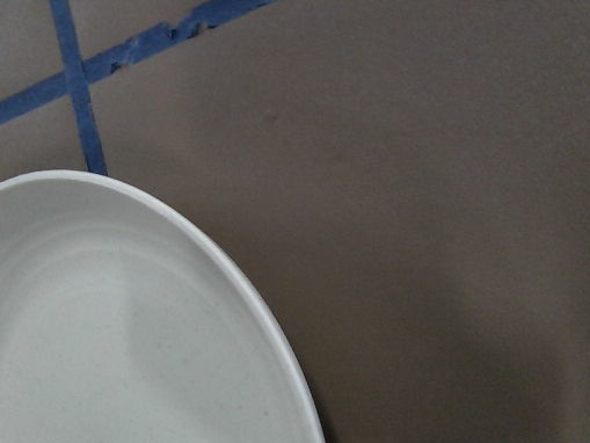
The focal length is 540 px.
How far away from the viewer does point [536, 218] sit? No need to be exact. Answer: 0.15 metres
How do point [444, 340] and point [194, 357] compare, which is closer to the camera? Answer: point [444, 340]
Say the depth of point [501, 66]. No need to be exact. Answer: 0.15 metres
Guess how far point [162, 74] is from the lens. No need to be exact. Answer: 0.20 metres
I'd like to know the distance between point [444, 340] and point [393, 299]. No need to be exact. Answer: 0.02 metres
